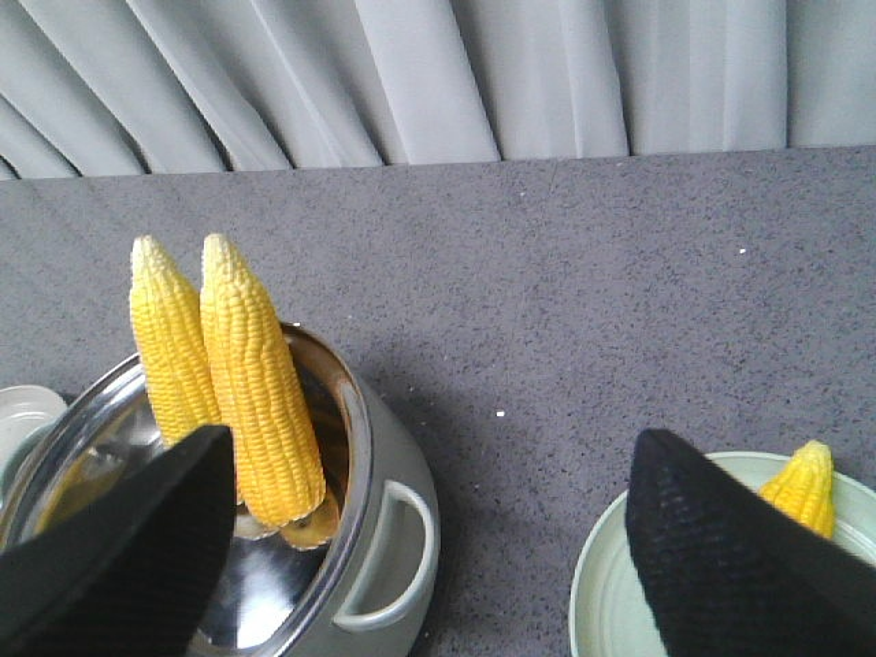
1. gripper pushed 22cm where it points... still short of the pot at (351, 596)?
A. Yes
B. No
B
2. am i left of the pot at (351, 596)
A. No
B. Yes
A
